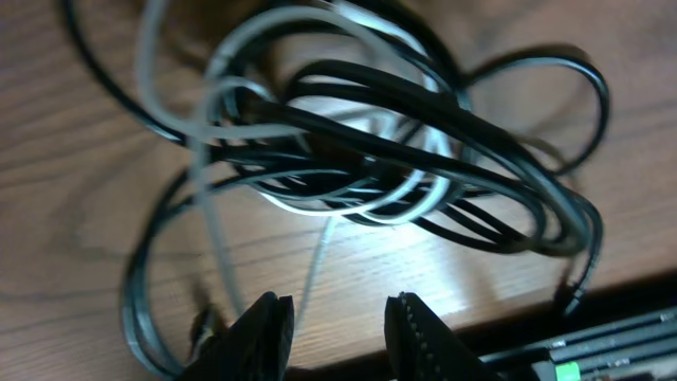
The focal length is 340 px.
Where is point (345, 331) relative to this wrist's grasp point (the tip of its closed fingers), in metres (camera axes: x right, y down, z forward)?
(0.004, 0.065, 0.145)

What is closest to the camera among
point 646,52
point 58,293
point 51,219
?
point 646,52

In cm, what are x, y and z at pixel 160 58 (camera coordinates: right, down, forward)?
(-7.4, -5.4, 14.1)

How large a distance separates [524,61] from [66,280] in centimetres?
27.4

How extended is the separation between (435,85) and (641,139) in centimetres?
11.3

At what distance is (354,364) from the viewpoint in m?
0.26

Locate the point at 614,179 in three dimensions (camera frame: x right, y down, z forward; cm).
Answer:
(14.5, -0.6, 18.0)

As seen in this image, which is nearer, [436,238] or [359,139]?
[359,139]

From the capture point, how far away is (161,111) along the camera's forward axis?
14.8cm

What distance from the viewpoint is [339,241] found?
0.644 feet

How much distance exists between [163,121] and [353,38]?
0.09m

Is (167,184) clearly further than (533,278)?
No

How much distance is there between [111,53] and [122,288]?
142 millimetres

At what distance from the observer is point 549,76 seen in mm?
151

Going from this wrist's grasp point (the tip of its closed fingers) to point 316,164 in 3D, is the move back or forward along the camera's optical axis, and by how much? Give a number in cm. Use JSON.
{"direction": "forward", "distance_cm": 5.9}

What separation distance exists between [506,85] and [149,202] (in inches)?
7.19

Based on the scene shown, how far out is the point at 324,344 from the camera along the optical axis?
24.6 centimetres

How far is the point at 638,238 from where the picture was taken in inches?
7.96

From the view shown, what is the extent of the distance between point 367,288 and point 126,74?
0.17 meters

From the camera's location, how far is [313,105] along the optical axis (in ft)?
0.51

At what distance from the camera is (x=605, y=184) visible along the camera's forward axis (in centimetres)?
18.1

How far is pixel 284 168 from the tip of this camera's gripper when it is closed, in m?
0.08

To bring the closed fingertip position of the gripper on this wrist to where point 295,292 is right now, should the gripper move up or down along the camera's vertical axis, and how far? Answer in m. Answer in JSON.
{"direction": "down", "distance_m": 0.031}

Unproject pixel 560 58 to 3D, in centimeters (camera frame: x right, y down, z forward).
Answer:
(9.4, -5.6, 14.5)

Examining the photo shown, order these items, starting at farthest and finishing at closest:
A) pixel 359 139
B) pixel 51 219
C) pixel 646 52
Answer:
pixel 51 219, pixel 646 52, pixel 359 139

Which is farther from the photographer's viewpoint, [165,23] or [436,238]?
[436,238]

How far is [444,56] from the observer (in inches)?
5.58
